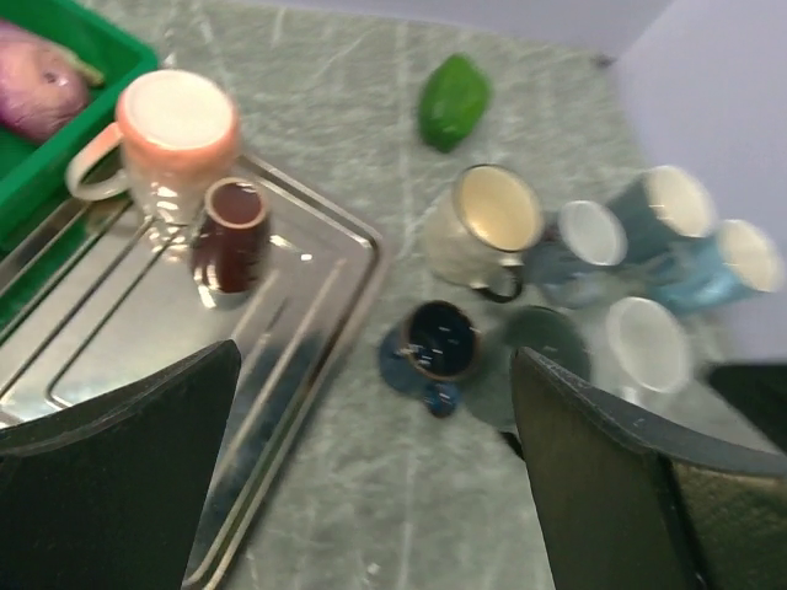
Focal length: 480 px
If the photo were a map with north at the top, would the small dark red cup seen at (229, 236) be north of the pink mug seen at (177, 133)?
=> no
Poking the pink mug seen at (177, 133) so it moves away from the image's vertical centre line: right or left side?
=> right
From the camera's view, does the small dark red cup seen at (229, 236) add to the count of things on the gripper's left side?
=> yes
